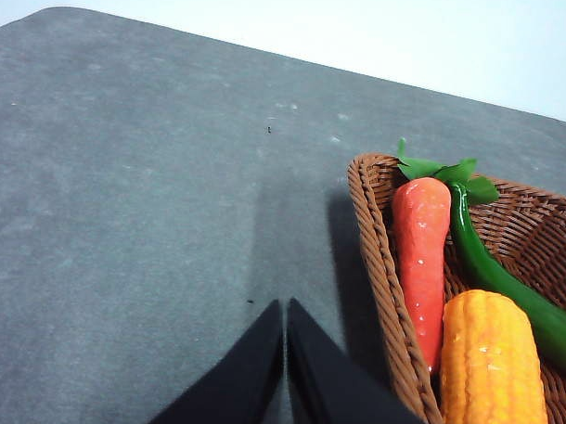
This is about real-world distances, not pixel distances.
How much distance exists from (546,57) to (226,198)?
0.660 metres

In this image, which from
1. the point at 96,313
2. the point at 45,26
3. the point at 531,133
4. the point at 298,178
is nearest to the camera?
the point at 96,313

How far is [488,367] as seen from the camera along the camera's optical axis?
19.9 cm

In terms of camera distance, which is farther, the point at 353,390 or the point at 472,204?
the point at 472,204

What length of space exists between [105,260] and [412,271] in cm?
19.5

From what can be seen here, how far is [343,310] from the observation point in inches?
11.15

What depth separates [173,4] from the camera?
0.666 meters

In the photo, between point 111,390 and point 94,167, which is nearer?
point 111,390

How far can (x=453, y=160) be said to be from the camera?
52.2cm

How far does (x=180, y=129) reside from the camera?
428 mm

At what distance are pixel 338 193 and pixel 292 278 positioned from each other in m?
0.130

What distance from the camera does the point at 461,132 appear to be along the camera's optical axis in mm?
606

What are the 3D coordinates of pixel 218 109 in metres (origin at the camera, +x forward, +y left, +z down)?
(0.485, 0.074, -0.117)

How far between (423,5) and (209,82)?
0.373 meters

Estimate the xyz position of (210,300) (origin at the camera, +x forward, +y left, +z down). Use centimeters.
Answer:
(26.6, 4.6, 5.5)

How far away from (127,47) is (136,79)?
106 millimetres

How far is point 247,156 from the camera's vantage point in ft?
1.369

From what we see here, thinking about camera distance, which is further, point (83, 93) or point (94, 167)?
point (83, 93)

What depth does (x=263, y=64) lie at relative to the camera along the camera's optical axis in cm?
64.8

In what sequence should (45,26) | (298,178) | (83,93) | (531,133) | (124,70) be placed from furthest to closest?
(531,133) → (45,26) → (124,70) → (83,93) → (298,178)

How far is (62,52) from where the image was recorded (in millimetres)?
512

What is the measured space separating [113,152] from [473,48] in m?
0.614

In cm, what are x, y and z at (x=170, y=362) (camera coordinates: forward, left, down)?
(22.7, 6.0, 8.0)
